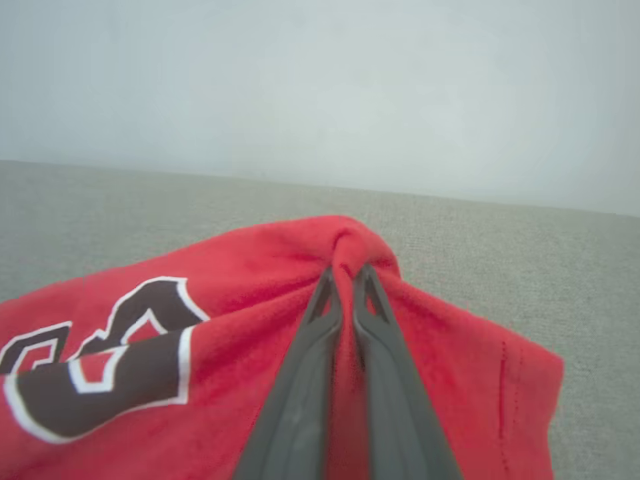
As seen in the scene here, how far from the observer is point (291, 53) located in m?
0.432

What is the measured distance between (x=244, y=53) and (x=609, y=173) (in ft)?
1.686

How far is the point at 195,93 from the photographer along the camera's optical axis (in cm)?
49.3

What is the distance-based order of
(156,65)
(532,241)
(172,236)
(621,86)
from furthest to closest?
(156,65) → (621,86) → (172,236) → (532,241)

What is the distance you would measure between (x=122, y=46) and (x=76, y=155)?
224 mm

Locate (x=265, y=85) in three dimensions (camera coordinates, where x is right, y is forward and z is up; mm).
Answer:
(-70, 462, 206)

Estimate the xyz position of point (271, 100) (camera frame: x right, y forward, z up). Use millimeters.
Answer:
(-64, 471, 191)

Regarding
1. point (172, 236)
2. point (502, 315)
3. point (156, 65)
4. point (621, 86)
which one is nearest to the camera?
point (502, 315)

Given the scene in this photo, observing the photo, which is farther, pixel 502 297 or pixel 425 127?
pixel 425 127

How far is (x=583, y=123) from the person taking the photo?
1.239 ft

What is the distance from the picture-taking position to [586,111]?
14.57 inches

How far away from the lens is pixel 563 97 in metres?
0.371

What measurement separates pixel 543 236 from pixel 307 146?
1.119 ft

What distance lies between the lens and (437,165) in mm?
458

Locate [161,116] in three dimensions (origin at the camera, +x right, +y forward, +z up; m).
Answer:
(-0.234, 0.526, 0.183)

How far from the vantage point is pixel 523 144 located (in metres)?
0.411

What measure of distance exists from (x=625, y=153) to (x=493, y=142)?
17.4 cm

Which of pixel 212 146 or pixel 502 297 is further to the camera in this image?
pixel 212 146

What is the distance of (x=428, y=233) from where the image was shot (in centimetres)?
27.7

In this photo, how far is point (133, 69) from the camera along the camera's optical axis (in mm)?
495

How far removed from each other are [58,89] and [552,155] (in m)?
0.729

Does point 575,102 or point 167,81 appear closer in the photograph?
point 575,102

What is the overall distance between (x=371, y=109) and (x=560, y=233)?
284 mm
